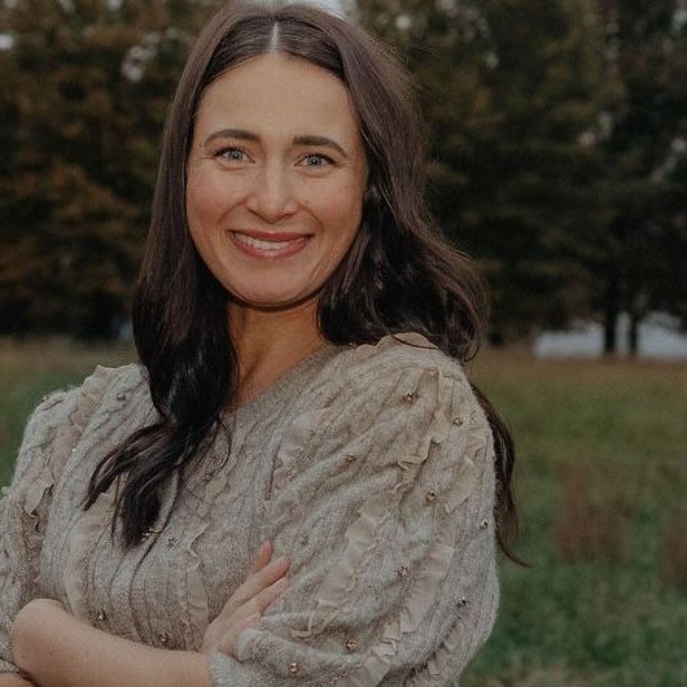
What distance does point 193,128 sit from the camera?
218 centimetres

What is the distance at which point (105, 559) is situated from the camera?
210cm

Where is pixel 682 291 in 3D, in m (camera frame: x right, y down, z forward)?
(9.88, -1.52, 46.49)

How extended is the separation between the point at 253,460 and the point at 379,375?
8.3 inches

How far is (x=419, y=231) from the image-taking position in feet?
7.03

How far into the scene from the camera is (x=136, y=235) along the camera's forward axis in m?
37.0

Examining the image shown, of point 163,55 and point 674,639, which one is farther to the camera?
point 163,55

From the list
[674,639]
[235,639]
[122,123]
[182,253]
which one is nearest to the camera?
[235,639]

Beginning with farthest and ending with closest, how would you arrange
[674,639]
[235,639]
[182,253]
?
[674,639] > [182,253] > [235,639]

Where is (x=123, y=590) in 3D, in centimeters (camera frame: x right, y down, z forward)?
(-29, 33, 206)

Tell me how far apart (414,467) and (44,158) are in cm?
3596

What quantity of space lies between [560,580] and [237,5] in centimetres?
652

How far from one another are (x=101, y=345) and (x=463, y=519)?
3033cm

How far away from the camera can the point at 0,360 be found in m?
23.1

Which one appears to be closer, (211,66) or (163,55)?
(211,66)

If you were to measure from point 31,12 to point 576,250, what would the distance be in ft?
48.6

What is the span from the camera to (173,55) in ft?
121

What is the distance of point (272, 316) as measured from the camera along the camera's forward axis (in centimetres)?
221

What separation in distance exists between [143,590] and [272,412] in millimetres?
303

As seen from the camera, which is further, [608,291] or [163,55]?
[608,291]

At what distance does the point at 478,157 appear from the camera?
39.4m

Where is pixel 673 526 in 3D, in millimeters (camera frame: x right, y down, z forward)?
(1936, 1082, 9287)

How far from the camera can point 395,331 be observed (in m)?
2.18
